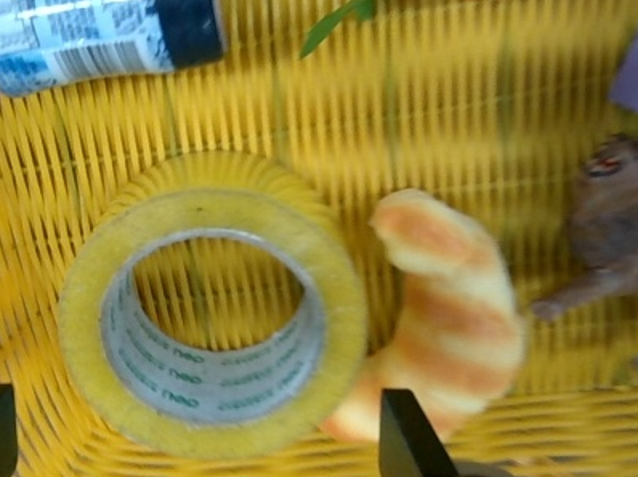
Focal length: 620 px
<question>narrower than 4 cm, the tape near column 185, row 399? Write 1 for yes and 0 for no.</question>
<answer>0</answer>
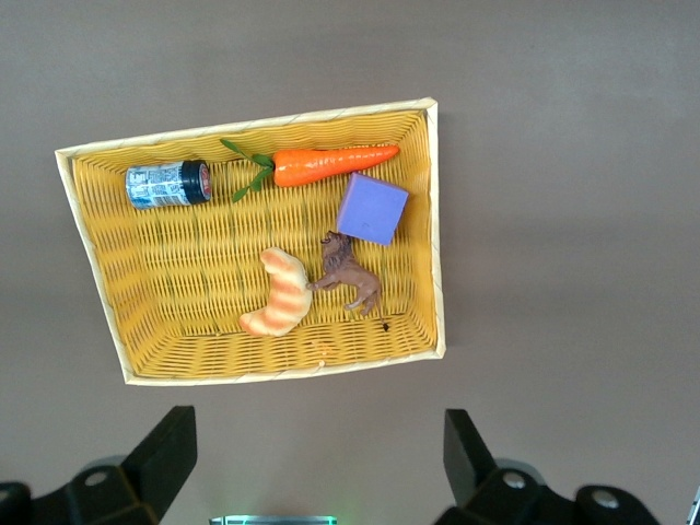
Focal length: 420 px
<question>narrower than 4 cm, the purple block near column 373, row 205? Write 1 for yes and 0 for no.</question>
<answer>0</answer>
